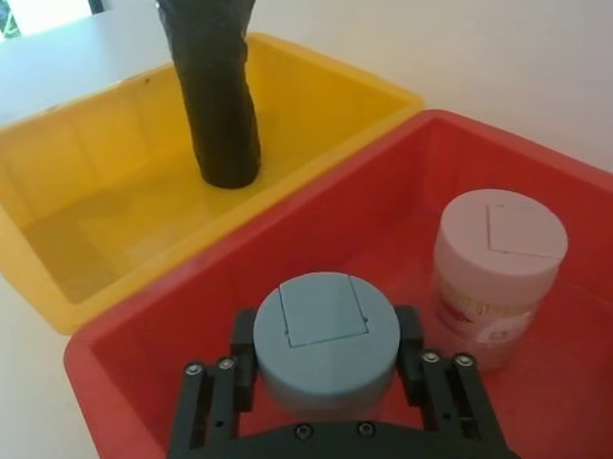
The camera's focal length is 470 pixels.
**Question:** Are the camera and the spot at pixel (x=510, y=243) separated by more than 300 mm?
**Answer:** no

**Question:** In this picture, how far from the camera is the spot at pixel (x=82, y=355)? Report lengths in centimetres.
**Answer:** 18

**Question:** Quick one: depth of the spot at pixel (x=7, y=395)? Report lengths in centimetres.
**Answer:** 26

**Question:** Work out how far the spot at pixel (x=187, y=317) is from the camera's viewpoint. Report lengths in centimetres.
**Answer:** 22

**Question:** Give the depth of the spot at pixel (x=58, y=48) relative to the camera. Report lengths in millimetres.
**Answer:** 638

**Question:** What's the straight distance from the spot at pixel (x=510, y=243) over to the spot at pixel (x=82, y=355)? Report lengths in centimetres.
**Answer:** 18

